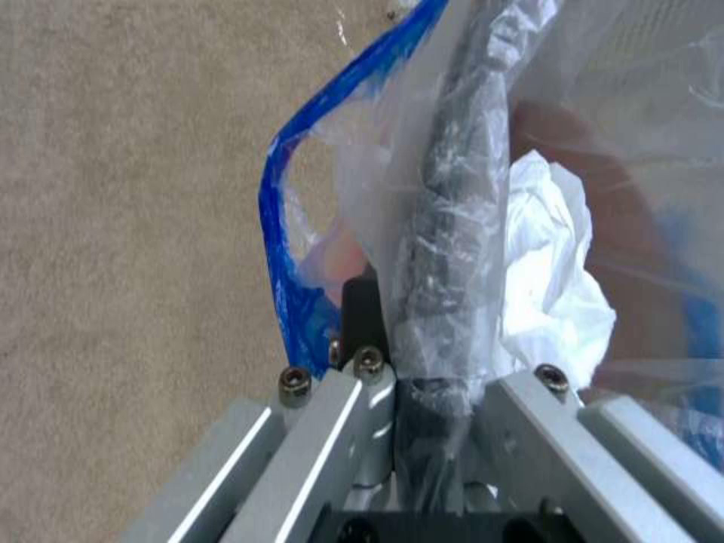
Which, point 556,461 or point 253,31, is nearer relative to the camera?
point 556,461

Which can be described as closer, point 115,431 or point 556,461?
point 556,461

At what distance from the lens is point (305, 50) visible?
1.647ft

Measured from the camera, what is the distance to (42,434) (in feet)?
1.199

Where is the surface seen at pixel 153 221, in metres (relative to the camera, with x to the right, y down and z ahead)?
(-0.238, -0.043, 0.420)

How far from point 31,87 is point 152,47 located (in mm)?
128

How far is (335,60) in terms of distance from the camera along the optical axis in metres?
0.516

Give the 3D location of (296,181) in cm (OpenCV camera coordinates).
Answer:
(-8.6, -9.0, 48.6)

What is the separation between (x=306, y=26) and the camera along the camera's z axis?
0.509 m

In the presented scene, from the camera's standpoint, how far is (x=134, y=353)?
398mm

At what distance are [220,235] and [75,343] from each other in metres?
0.169

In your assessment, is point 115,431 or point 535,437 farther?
point 115,431

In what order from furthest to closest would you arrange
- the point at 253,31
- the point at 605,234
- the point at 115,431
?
the point at 253,31 → the point at 115,431 → the point at 605,234

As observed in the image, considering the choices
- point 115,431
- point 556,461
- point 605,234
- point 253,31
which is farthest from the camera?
point 253,31

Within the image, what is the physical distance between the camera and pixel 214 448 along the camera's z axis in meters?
0.075

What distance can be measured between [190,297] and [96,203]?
0.127m

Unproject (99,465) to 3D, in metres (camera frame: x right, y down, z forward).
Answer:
(-0.269, 0.150, 0.376)

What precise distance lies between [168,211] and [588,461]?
1.490 ft

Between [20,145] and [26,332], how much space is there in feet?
0.495

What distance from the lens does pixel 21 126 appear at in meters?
0.392

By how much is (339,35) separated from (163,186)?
0.933 ft

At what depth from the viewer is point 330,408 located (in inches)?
3.20

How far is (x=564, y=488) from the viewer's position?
6.8 cm
